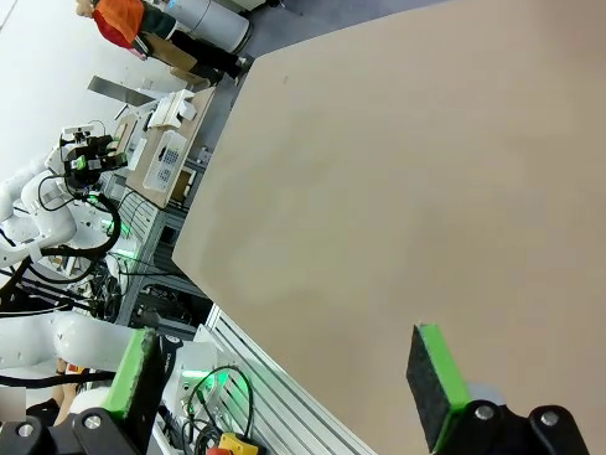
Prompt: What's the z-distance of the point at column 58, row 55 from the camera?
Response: 2.933 m

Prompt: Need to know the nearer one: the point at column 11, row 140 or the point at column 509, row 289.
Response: the point at column 509, row 289

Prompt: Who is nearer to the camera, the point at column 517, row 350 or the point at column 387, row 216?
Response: the point at column 517, row 350

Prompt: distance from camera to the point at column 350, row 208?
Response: 0.634 m

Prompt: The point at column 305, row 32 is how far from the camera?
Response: 3.116 m

